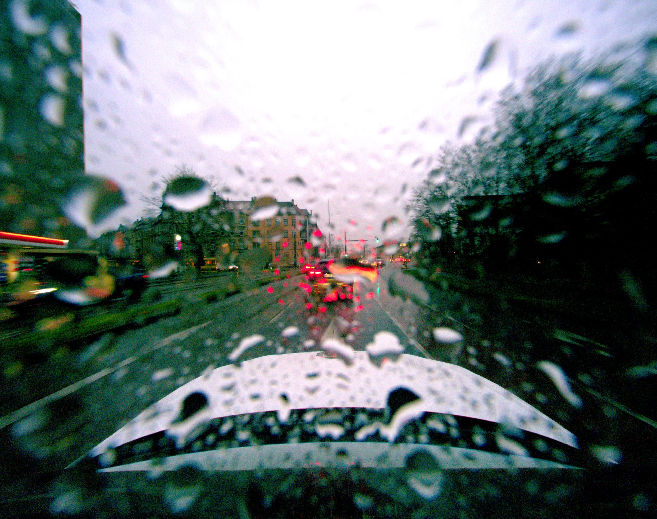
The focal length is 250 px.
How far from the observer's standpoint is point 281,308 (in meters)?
8.12

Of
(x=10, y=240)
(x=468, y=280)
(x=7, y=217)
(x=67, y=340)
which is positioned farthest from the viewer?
(x=7, y=217)

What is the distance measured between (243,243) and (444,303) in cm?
6842

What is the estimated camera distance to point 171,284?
30.5 meters

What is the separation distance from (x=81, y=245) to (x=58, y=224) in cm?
438

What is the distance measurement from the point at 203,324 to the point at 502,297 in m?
9.87

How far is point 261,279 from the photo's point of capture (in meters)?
19.6

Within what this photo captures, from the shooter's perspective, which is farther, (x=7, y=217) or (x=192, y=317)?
(x=7, y=217)

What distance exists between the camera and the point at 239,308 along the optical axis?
8.12 metres

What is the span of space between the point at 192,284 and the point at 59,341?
30357 millimetres

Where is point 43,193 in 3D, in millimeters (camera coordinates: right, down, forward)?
(-40090, -8834, 34063)

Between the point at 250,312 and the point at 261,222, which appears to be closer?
the point at 250,312

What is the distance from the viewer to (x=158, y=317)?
22.1ft

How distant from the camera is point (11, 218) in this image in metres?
30.4

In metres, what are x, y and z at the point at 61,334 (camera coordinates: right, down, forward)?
(-5.36, 1.48, 4.84)

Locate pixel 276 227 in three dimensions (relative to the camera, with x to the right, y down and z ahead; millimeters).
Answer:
(-16355, -8641, 71705)

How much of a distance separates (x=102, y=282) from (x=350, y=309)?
10.1 meters

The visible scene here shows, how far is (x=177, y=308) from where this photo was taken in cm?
761

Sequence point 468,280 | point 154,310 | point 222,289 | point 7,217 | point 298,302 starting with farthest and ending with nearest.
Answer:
point 7,217 → point 468,280 → point 222,289 → point 298,302 → point 154,310

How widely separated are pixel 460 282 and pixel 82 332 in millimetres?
16160

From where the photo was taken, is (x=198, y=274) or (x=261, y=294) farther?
(x=198, y=274)

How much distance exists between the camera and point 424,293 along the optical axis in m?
11.1

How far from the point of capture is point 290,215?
7218 centimetres
